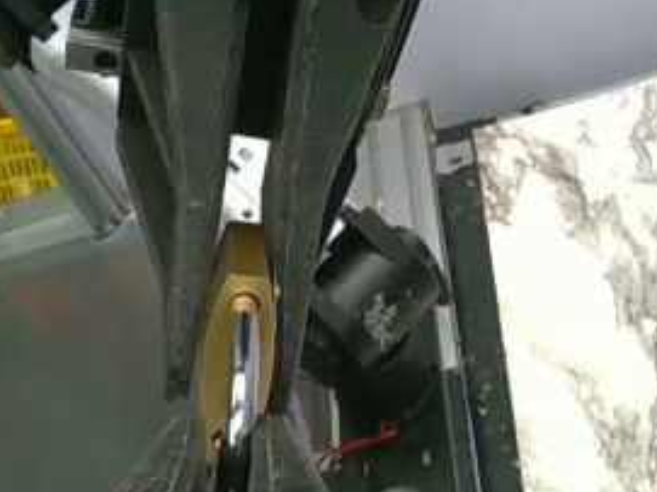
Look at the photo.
### What's the camera's distance to the surface at <139, 401>?
[1] 452 mm
[2] 292 mm
[3] 702 mm
[4] 1089 mm
3

### What's the camera's distance to the surface at <107, 173>?
[1] 1757 mm
[2] 395 mm
[3] 3704 mm
[4] 834 mm
4

### What's the camera's distance to the surface at <175, 61>?
[1] 175 mm
[2] 289 mm
1

### What's the camera's distance to the surface at <214, 282>?
[1] 175 mm
[2] 82 mm
[3] 371 mm
[4] 39 mm
1

### What's the camera's distance to the surface at <490, 6>?
[1] 759 mm
[2] 1146 mm
1

### What's the camera's distance to the surface at <175, 347>?
[1] 43 mm
[2] 182 mm
[3] 21 mm
[4] 88 mm
2

### What's the straight distance from the surface at <580, 231> over to the surface at <175, 347>?
[1] 1069 mm
[2] 2147 mm
[3] 532 mm
[4] 265 mm
3

